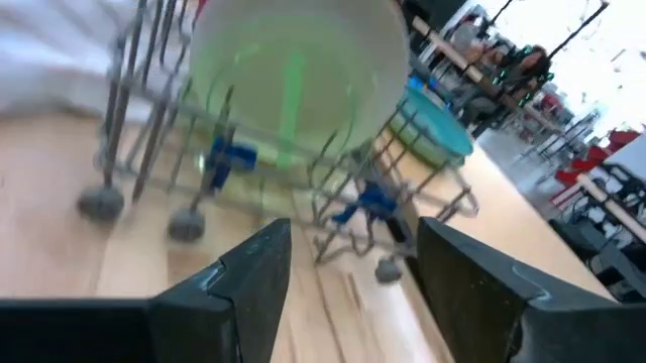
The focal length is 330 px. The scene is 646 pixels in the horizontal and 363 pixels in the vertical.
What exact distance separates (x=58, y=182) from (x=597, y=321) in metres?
0.294

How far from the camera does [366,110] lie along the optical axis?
313mm

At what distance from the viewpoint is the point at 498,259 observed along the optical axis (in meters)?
0.073

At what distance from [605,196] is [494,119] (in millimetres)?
1380

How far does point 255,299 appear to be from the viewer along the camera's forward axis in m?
0.067

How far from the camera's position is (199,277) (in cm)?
6.6

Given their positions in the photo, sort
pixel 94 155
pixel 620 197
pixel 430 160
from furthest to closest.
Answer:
pixel 620 197, pixel 430 160, pixel 94 155

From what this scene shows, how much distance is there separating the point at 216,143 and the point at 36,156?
14.0 cm

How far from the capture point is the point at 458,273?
0.080 m

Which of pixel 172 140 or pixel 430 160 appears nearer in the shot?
pixel 172 140

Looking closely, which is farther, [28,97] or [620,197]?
[620,197]

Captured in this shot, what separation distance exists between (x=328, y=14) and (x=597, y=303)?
0.277m

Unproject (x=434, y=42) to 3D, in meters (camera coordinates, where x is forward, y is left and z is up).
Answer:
(3.475, -1.229, 1.484)

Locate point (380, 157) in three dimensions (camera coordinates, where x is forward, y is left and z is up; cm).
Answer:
(57.6, -10.6, 4.2)

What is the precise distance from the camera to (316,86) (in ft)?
1.008

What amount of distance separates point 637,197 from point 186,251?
3401 millimetres

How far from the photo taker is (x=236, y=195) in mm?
316

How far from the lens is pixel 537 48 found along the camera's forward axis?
3343 millimetres

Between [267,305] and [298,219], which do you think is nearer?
[267,305]

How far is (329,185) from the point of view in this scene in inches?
16.17

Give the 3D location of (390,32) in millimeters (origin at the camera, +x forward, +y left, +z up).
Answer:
(281, -61, 129)

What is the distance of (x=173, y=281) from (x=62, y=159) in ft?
0.418

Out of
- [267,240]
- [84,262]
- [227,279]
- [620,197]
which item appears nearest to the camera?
[227,279]
